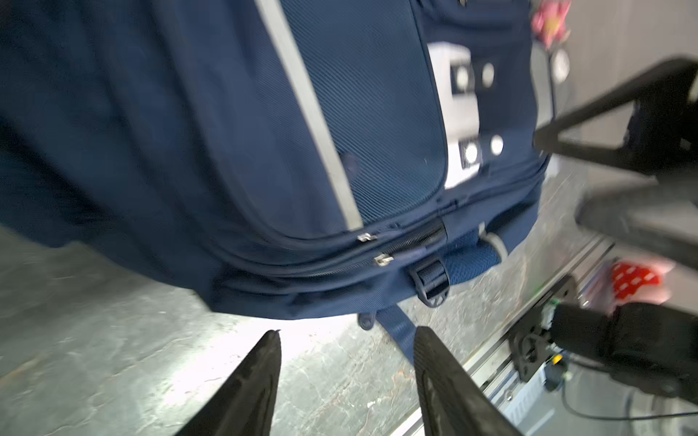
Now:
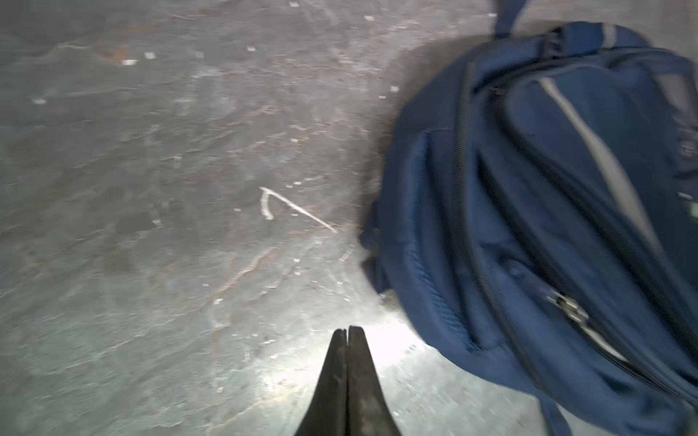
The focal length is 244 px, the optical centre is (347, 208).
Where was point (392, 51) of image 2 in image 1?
out of view
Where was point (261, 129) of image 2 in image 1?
out of view
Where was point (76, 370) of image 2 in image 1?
out of view
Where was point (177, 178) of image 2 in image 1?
out of view
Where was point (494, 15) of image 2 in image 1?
out of view
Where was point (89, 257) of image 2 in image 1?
out of view
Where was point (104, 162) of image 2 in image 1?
out of view
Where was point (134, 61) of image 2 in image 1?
out of view
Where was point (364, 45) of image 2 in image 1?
out of view
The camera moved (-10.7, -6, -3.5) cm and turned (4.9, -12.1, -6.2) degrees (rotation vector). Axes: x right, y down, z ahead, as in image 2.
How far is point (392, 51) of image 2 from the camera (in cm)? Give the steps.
Match in image 1: out of view, so can't triangulate
Depth by eye ≈ 24.1 cm
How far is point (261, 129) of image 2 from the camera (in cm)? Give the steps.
Match in image 1: out of view, so can't triangulate
Depth by eye ≈ 20.0 cm
